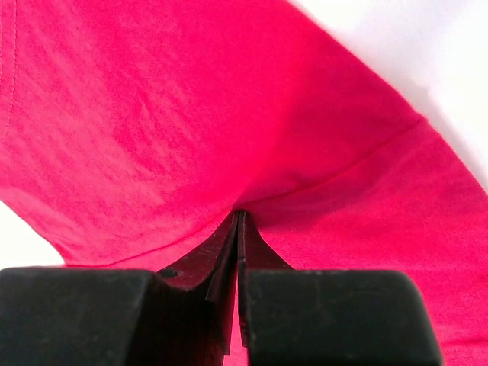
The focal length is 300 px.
In the approach direction, what's the distance between the fingertips and the t-shirt near [191, 114] (m)? 0.025 m
how far is the t-shirt near [191, 114] off the gripper centerline, left or right (m)? 0.020 m left
